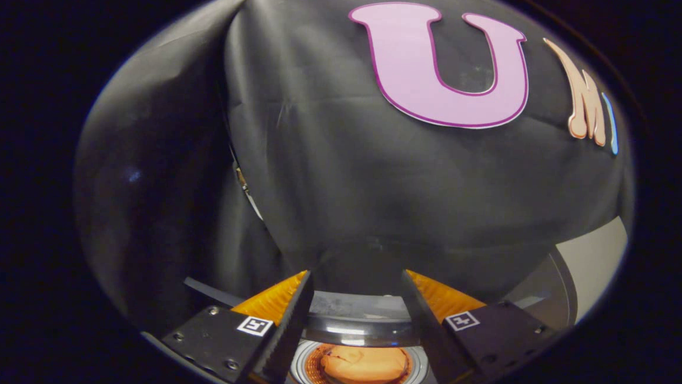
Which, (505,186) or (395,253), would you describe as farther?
(395,253)

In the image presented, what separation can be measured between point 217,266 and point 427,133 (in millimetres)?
423

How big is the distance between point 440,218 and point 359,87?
269 millimetres

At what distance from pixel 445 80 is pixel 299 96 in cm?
20.0

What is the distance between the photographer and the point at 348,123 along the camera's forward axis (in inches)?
10.02

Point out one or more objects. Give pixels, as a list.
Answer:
- washing machine (360, 330)
- orange clothes (363, 366)

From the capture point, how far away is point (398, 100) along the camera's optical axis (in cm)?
22.0

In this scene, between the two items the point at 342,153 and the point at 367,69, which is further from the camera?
the point at 342,153

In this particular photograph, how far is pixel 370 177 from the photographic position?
11.39 inches

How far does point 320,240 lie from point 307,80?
0.309 meters

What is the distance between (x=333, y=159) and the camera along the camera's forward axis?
28.6cm

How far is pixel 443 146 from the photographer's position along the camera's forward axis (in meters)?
0.238

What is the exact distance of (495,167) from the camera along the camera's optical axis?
224 millimetres

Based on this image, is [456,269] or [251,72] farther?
[456,269]

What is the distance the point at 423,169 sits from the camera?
26.4 centimetres

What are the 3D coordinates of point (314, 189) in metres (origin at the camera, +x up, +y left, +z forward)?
(0.006, 0.043, 0.311)

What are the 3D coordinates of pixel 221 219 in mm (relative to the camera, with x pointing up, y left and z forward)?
(-53, 218, 298)

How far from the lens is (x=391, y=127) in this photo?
0.802ft
